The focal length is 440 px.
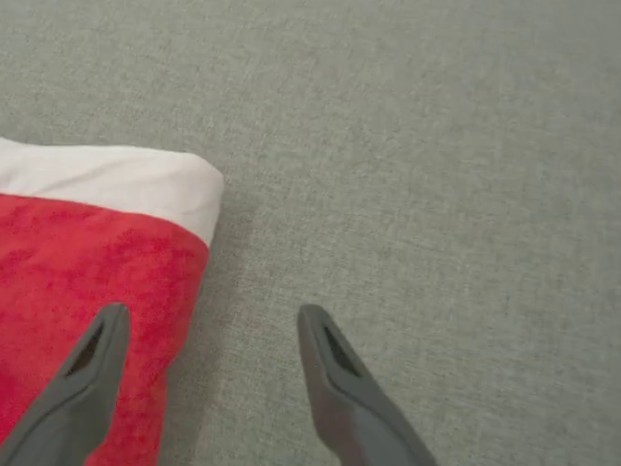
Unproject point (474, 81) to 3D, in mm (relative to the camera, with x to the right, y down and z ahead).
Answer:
(80, -76, 250)

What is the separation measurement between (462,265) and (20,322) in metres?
0.170

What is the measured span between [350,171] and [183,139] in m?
0.080

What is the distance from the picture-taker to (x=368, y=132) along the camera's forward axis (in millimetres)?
225

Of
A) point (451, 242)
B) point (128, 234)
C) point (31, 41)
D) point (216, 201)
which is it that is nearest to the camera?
point (128, 234)

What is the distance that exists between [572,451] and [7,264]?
209 millimetres

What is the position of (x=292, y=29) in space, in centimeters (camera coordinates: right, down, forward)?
(-1.1, -11.5, 26.1)

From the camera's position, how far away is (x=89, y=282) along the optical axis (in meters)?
0.140

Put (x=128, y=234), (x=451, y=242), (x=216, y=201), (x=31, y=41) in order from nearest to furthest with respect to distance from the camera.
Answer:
(x=128, y=234)
(x=216, y=201)
(x=451, y=242)
(x=31, y=41)

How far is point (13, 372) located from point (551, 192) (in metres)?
0.228

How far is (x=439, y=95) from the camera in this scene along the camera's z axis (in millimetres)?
242

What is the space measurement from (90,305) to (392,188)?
137 mm

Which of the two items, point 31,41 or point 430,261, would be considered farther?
point 31,41

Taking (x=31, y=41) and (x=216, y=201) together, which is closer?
(x=216, y=201)

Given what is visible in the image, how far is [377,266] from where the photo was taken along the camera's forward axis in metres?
0.192

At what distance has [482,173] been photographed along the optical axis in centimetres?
22.0

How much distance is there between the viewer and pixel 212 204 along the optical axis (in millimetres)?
169

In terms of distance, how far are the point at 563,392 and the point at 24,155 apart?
0.723ft

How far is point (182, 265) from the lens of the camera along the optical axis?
15.2cm

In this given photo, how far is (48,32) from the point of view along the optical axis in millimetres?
244

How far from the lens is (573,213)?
0.214 metres

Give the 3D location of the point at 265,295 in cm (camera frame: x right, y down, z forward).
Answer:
(-1.9, 2.6, 18.1)

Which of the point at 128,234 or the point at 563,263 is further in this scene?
the point at 563,263
